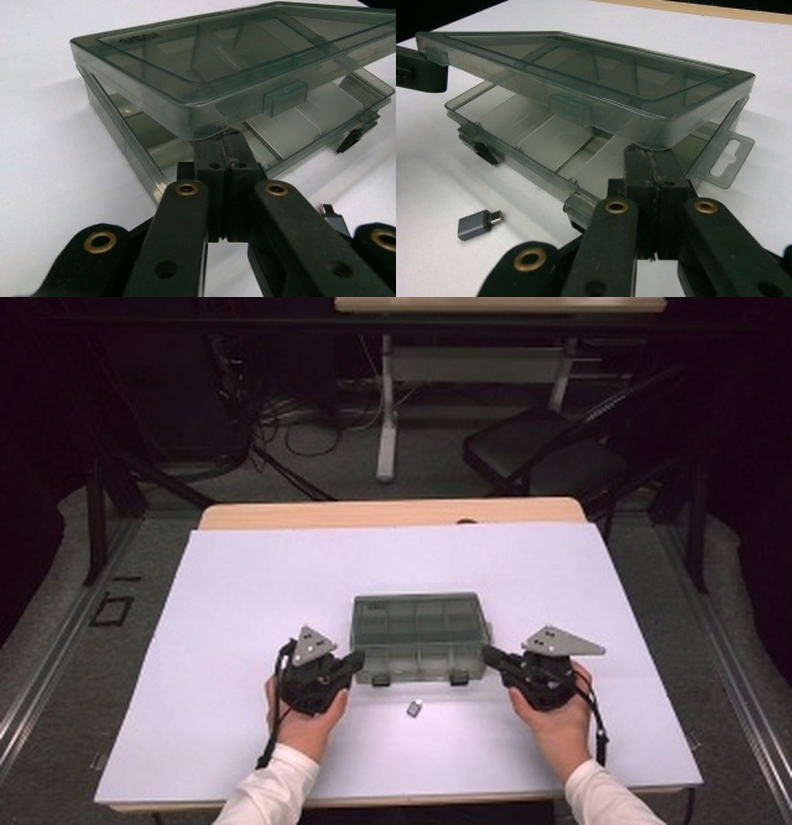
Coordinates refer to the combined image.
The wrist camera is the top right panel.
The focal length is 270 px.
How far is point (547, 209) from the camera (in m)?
0.181
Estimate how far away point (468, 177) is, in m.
0.210
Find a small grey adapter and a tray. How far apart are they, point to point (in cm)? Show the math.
Small grey adapter: at (477, 223), depth: about 17.0 cm
Tray: at (548, 139), depth: about 18.8 cm
Difference in the image plane: about 6.8 cm
Depth difference = 18.8 - 17.0 = 1.8 cm
Total distance = sqrt(difference in the image plane^2 + depth difference^2) = sqrt(6.8^2 + 1.8^2) = 7.0 cm
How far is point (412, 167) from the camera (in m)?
0.226
